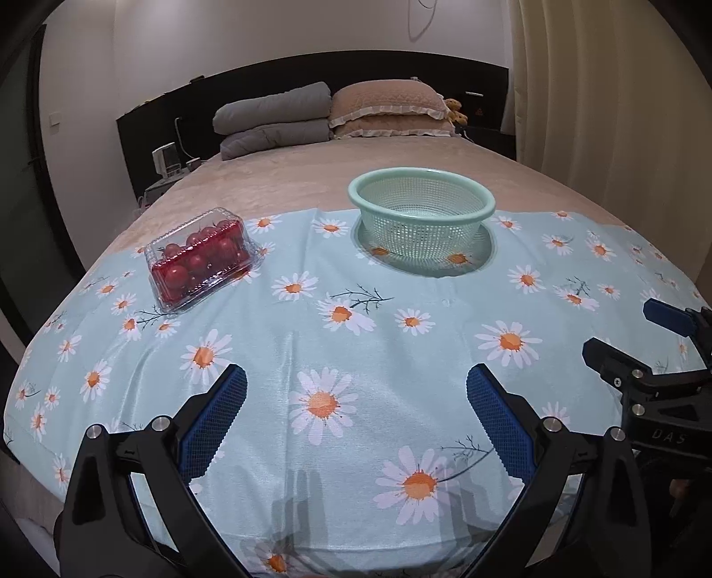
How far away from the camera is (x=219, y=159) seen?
1.229 metres

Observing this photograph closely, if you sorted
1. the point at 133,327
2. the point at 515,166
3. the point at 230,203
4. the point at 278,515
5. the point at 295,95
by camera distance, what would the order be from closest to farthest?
the point at 278,515 → the point at 133,327 → the point at 230,203 → the point at 515,166 → the point at 295,95

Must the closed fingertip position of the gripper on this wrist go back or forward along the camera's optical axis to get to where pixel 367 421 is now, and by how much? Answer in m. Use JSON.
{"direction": "forward", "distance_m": 0.061}

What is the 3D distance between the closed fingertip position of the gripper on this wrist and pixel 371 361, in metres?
0.106

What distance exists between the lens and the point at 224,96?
1331 millimetres

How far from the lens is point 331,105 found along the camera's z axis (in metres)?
1.251

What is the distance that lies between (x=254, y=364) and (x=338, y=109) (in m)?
1.447

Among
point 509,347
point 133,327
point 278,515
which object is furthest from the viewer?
point 133,327

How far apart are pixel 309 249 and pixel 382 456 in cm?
28.2

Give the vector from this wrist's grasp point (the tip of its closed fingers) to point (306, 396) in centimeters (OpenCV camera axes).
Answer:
(-3.9, 5.2, 7.8)

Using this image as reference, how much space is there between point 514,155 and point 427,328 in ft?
6.113

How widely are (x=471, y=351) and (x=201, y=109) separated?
2.053 m

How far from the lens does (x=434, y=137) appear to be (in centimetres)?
121.6

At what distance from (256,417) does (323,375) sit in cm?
6.8

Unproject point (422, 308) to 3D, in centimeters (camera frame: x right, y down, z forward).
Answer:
(7.1, 2.1, 28.4)

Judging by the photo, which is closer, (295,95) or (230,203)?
(230,203)

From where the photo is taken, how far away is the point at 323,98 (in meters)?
1.162

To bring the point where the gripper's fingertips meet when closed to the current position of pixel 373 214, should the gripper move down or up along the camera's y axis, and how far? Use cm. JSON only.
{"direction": "up", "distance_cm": 12.3}

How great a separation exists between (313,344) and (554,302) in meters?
0.286

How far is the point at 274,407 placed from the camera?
0.201 metres

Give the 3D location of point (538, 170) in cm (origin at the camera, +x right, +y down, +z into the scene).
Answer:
(113.3, -73.6, 130.2)

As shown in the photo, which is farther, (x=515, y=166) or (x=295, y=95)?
(x=295, y=95)

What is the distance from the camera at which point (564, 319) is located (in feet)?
0.811

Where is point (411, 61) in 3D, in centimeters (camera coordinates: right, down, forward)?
(37.3, -151.3, 132.4)

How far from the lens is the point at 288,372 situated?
22.6 cm

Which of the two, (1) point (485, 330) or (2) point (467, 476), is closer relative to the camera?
(2) point (467, 476)

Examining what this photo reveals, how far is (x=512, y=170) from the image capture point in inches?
28.87
